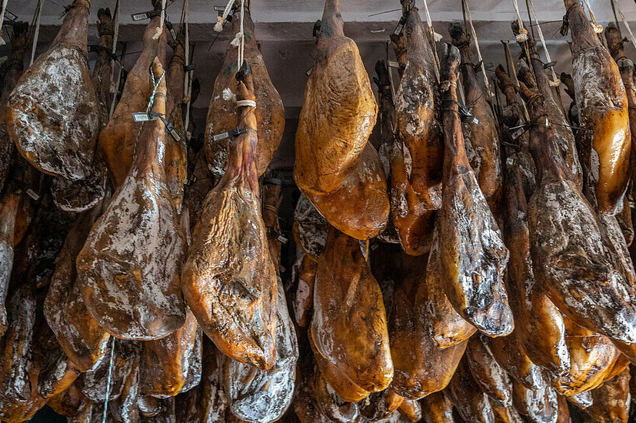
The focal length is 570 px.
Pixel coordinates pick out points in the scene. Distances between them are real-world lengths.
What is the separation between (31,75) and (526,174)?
226cm

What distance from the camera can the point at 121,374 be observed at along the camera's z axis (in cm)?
327

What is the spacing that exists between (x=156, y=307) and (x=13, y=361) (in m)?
1.43

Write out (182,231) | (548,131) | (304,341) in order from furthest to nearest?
1. (304,341)
2. (548,131)
3. (182,231)

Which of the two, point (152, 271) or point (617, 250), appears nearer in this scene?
point (152, 271)

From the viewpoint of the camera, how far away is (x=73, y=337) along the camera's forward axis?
2.34 meters

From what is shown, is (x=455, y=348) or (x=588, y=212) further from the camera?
(x=455, y=348)

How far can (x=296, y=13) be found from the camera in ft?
11.2

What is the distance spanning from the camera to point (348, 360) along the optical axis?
8.85 ft

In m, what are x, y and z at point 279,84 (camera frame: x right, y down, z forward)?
(-0.28, -0.91, 4.10)

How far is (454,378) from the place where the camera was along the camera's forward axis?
12.8ft

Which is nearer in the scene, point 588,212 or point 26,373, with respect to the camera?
point 588,212

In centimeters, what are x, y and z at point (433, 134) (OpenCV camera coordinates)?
(44, -30, 221)

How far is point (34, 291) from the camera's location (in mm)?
2915

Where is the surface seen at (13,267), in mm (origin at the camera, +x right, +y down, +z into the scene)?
(-1592, 291, 2925)

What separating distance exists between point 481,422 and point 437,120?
2546mm

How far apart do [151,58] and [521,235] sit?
1780mm

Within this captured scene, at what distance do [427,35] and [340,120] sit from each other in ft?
4.21

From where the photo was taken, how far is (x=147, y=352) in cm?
249

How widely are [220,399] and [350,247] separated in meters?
1.58

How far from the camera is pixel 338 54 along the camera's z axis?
2196mm

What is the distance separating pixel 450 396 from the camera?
13.5 ft

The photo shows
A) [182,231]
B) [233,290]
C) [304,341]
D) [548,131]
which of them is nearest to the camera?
[233,290]
